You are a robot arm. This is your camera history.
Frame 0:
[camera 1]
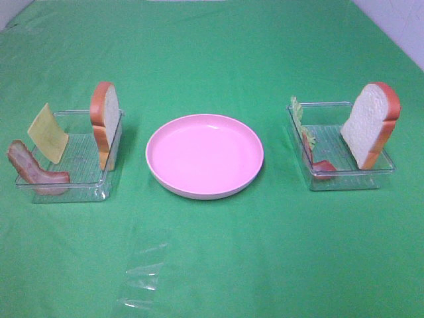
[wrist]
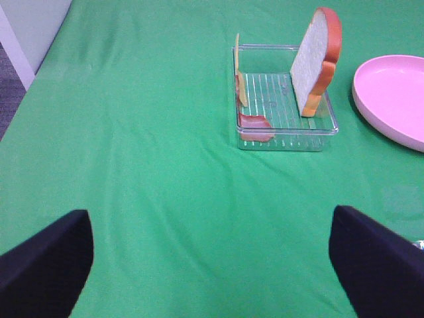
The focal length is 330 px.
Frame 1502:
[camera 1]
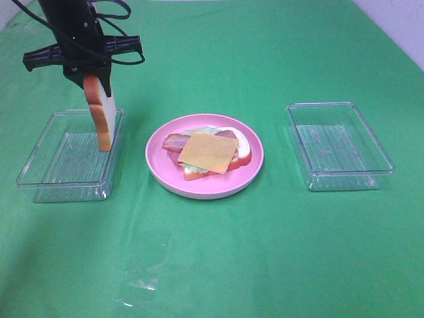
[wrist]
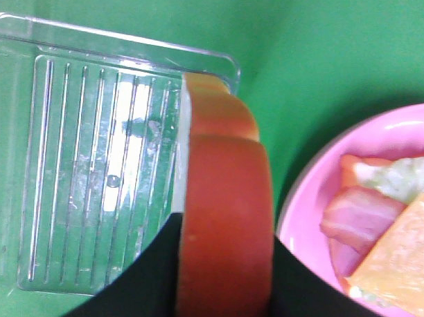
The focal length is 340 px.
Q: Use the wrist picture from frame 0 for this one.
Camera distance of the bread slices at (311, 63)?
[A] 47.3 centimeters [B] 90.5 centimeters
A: A
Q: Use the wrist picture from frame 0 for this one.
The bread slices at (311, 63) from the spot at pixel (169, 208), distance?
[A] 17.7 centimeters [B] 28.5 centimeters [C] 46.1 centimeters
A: B
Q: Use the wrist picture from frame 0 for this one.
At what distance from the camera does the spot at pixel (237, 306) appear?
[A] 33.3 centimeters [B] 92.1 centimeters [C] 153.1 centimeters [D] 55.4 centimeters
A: A
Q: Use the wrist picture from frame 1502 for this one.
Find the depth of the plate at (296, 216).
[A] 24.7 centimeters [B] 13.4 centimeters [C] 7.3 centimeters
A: A
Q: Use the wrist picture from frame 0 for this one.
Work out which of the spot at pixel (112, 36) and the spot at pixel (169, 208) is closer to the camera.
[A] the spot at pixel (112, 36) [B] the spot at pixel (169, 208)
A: B
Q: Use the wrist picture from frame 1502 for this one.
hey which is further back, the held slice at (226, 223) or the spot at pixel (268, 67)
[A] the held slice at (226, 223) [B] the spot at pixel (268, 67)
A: B
